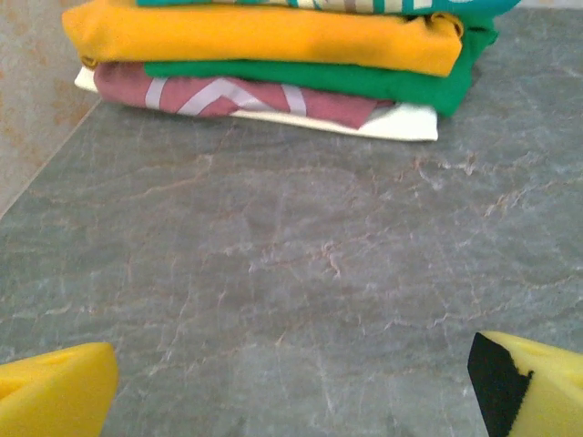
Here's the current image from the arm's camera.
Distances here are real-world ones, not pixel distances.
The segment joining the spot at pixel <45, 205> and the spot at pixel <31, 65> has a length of 155 mm.
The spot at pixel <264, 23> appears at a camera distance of 225 mm.
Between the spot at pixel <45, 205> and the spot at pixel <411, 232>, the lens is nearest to the spot at pixel <411, 232>.
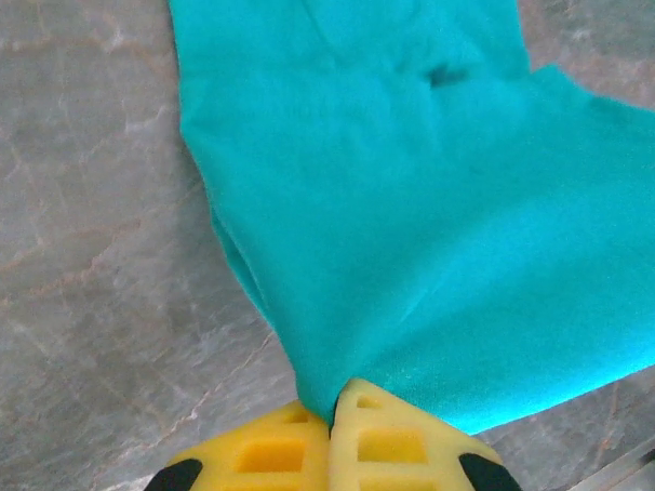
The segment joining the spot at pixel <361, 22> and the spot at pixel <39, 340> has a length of 224 mm.
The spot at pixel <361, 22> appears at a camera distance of 242 mm.
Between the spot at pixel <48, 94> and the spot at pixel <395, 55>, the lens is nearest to the spot at pixel <48, 94>.
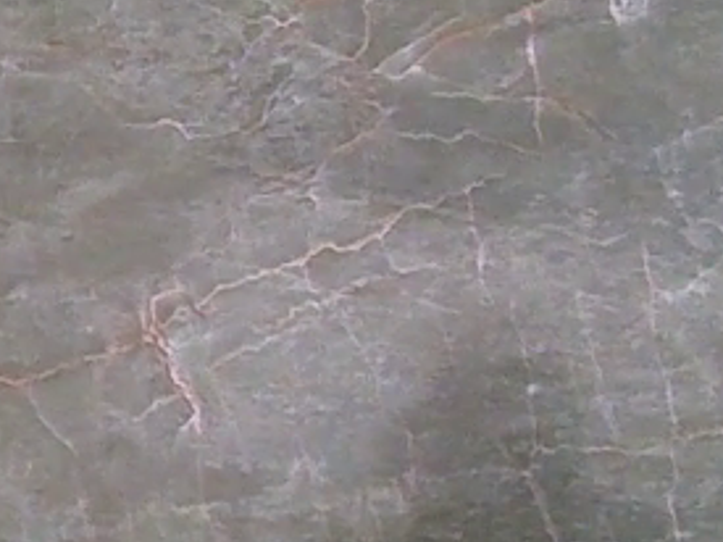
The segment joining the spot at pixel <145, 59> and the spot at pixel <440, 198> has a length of 51 mm.
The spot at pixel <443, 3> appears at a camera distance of 159 mm.
